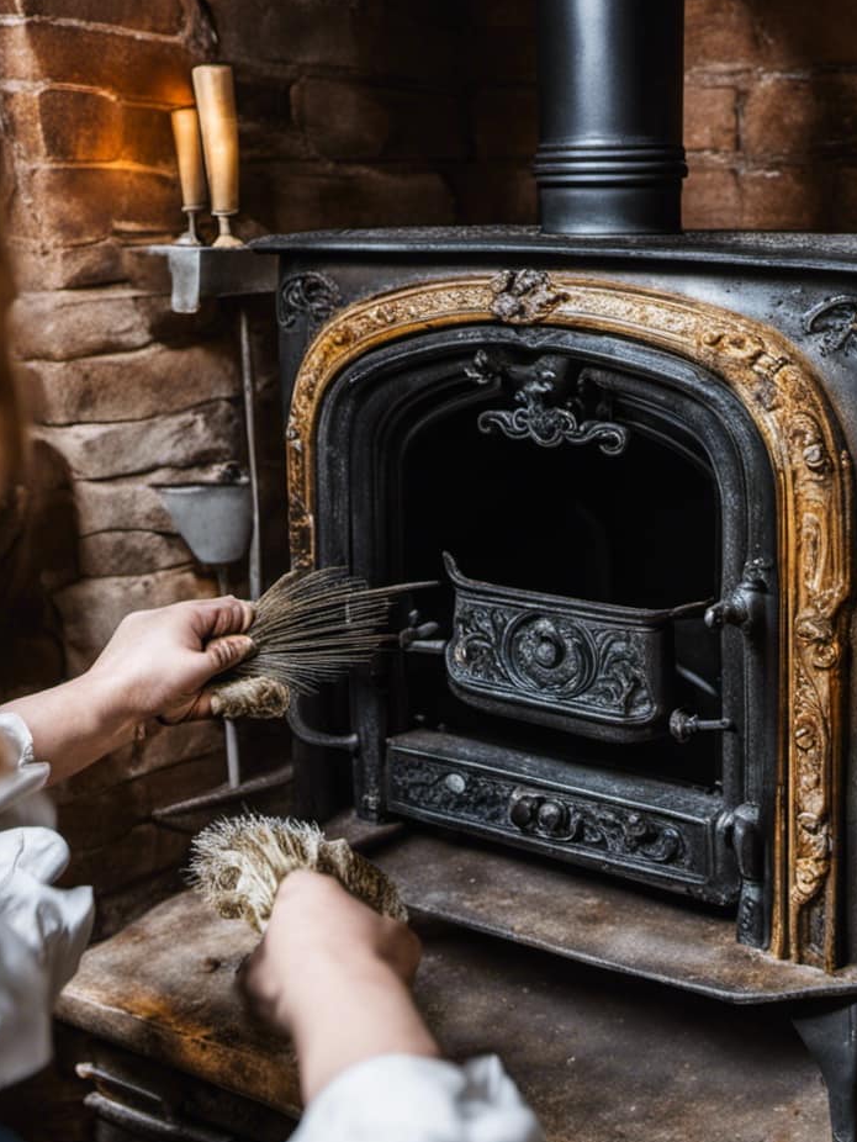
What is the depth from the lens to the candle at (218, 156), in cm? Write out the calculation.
Edge pixels: (210, 64), (234, 246)
True size across the view: about 23.3 cm
Size in pixels = sqrt((234 - 210)^2 + (246 - 64)^2) = 184 px
Focal length: about 1370 px
Depth = focal length * true size / size in pixels = 1370 * 23.3 / 184 = 173.5 cm
